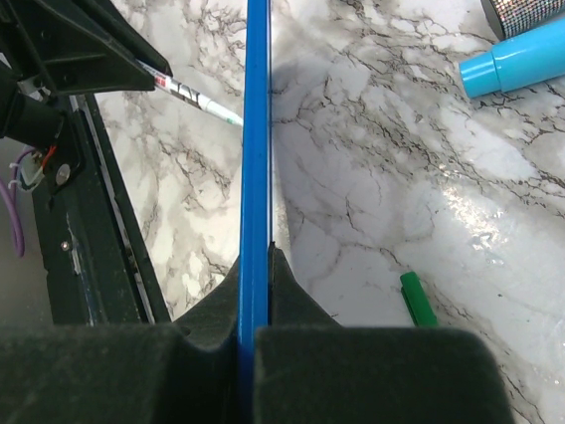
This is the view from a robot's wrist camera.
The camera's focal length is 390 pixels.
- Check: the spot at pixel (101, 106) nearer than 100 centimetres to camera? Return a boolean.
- True
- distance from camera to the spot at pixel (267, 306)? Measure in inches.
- The spot at pixel (267, 306) sits about 3.4 inches away.
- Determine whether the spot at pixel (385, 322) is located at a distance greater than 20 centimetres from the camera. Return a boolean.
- True
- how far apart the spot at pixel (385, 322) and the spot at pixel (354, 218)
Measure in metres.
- approx 0.078 metres
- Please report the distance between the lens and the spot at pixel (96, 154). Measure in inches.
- Around 19.4 inches.
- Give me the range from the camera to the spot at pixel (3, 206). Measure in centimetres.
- About 58.5 centimetres.
